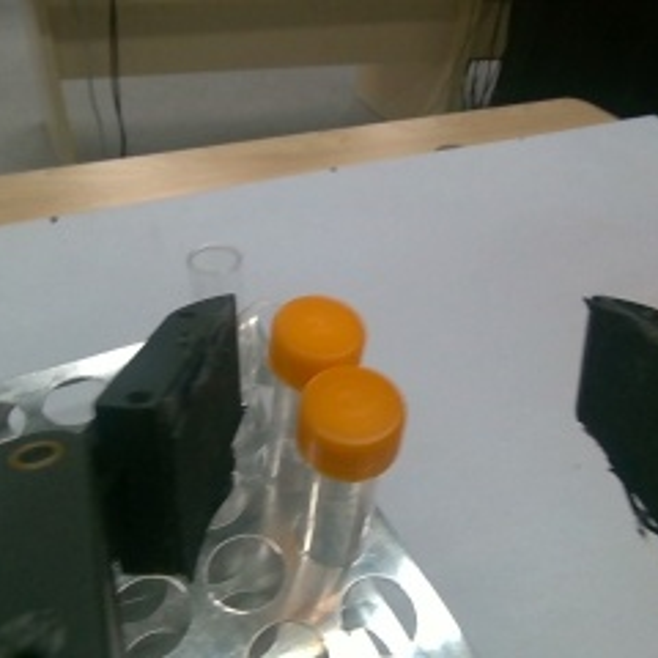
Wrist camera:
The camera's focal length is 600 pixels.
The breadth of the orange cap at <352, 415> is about 2 centimeters.
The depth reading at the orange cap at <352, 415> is 11 centimeters.
